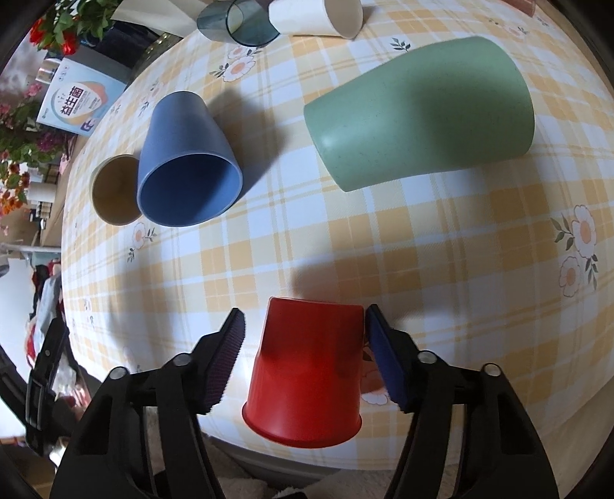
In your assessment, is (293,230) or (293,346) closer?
(293,346)

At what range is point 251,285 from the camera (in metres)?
0.161

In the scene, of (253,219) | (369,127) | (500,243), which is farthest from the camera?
(253,219)

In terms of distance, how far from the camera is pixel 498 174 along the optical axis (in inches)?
4.12

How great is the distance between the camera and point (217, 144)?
12.7 cm

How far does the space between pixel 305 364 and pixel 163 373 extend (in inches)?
2.18

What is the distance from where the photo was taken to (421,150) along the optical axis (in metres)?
0.087

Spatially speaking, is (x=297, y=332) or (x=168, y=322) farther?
(x=168, y=322)

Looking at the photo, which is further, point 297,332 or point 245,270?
point 245,270

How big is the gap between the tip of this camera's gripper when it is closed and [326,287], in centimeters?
2.5

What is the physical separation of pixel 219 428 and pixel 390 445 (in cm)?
15.5

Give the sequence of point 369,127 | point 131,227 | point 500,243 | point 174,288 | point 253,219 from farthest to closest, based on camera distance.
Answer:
point 131,227
point 174,288
point 253,219
point 500,243
point 369,127

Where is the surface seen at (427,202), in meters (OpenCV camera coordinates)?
(0.073, -0.031, 0.123)

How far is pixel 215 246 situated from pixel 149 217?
2.25 inches

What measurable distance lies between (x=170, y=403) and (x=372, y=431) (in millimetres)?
141

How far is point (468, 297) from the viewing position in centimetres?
11.2

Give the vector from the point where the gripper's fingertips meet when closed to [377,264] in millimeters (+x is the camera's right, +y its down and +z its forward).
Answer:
(42, -32, 3)

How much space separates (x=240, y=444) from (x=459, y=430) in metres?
0.188

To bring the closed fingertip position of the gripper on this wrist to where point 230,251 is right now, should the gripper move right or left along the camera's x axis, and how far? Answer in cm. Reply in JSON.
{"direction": "left", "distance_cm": 5.4}

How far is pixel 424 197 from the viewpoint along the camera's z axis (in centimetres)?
12.3

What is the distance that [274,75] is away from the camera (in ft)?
0.541

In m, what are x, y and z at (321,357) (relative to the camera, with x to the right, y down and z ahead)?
(0.007, 0.042, 0.091)

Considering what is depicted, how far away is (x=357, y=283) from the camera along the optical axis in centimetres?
13.6

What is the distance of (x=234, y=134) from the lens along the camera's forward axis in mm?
174

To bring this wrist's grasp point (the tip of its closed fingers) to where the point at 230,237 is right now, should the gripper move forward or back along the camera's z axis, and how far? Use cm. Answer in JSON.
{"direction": "forward", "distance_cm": 4.0}

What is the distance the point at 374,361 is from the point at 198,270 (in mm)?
148

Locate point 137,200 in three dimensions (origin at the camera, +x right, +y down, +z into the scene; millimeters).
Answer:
(-99, -33, 115)
